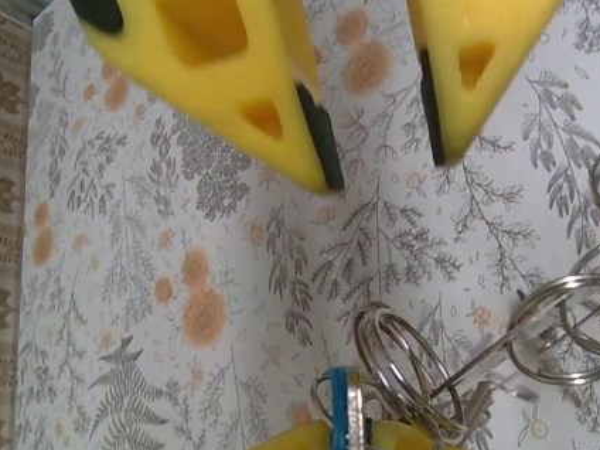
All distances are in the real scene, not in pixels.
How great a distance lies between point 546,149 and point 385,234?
10.7 centimetres

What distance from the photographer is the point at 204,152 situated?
477 millimetres

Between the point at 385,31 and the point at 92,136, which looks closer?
the point at 385,31

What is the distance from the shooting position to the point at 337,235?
1.212 ft

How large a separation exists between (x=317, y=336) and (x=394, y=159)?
12.5cm

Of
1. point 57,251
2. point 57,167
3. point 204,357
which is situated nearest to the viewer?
point 204,357

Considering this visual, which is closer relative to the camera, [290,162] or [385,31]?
[290,162]

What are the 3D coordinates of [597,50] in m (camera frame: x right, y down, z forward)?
(0.163, -0.096, 0.292)

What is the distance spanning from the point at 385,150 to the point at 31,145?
0.490 meters

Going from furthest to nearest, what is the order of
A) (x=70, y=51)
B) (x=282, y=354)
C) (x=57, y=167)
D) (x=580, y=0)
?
(x=70, y=51)
(x=57, y=167)
(x=282, y=354)
(x=580, y=0)

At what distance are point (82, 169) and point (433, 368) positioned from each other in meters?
0.439

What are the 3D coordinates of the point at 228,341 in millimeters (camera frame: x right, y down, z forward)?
(-52, 86, 406)

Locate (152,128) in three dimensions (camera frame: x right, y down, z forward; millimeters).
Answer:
(-138, -91, 534)

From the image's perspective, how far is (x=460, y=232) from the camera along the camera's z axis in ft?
1.035

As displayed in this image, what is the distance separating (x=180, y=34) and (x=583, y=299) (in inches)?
9.90

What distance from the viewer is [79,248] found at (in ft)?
1.834

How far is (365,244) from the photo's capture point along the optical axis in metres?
0.354

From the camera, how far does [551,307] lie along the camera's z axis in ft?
0.880

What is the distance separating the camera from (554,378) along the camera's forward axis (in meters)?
0.260

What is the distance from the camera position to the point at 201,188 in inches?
18.37

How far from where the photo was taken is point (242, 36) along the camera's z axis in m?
0.087

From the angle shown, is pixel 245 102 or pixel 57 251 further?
pixel 57 251

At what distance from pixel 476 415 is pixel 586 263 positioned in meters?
0.093
